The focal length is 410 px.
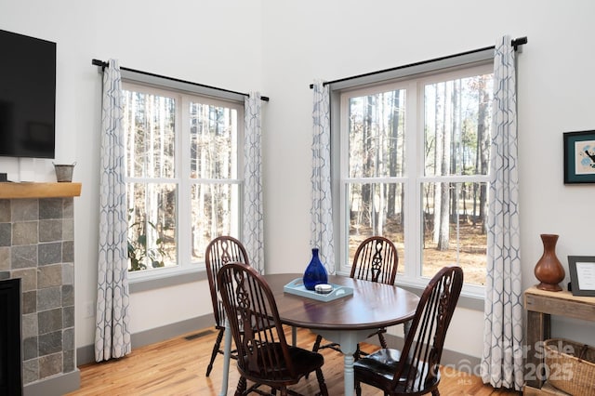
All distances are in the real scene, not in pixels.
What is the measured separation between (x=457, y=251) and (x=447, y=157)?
0.77 metres

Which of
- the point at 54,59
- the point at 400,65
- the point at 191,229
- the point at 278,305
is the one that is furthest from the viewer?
the point at 191,229

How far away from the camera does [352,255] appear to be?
4.00 m

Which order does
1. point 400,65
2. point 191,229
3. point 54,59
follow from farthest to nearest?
point 191,229 > point 400,65 > point 54,59

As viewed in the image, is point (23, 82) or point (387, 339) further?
point (387, 339)

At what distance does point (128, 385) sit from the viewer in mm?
2859

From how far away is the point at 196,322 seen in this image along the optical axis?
403 centimetres

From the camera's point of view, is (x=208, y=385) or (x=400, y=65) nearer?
(x=208, y=385)

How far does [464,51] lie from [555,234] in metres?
1.48

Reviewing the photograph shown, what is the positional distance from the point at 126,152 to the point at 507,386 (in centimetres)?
349

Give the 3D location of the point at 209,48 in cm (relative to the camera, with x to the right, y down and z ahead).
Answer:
(-88, -150, 412)

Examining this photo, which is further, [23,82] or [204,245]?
[204,245]

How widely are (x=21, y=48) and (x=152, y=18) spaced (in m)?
1.30

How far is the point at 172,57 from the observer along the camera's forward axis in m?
3.81

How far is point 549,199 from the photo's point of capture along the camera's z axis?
108 inches

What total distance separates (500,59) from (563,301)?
161 cm

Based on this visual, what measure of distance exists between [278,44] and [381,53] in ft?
4.33

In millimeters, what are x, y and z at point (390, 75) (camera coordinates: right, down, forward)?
(792, -1046, 3502)

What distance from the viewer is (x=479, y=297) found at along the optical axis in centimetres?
307

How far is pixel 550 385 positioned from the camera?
2518 millimetres

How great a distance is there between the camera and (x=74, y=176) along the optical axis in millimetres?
3164

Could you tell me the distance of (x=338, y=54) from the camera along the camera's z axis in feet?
12.8

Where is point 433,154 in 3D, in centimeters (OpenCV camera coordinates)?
(114, -36, 344)
